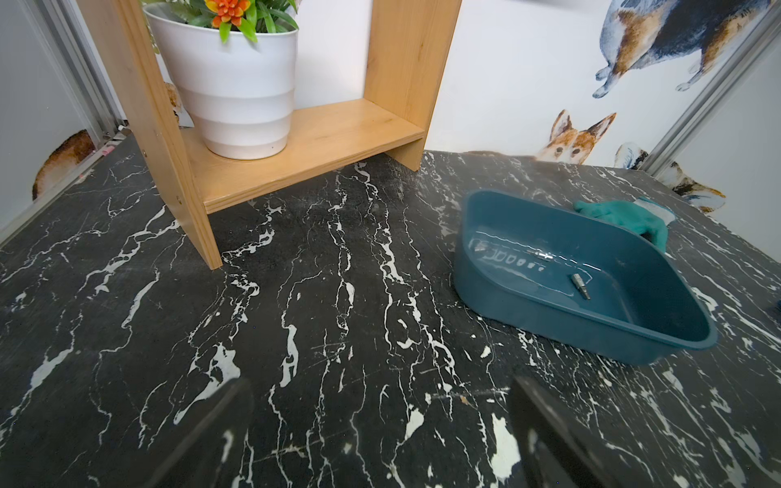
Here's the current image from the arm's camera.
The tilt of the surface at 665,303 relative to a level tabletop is 86°.
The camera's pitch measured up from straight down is 47°.
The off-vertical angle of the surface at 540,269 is 87°.
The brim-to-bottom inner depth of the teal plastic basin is 6.1 cm.
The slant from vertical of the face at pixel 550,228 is 9°.
